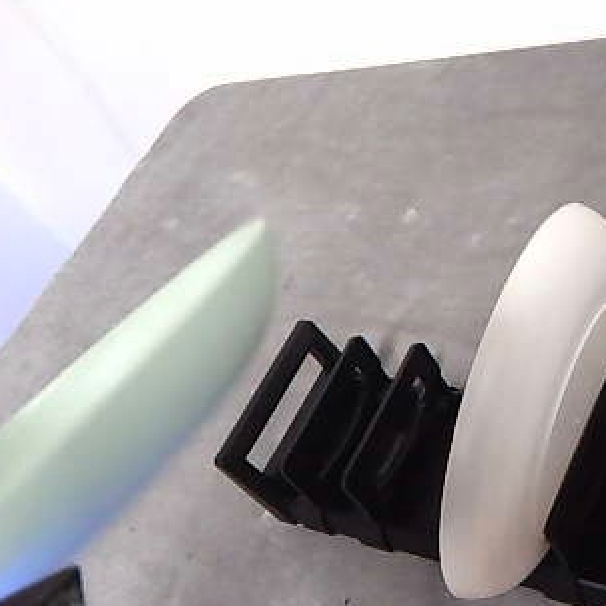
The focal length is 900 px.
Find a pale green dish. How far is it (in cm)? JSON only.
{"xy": [8, 517], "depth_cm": 19.5}
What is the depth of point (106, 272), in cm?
93.0
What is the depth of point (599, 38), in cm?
76.9
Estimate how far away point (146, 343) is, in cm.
21.0
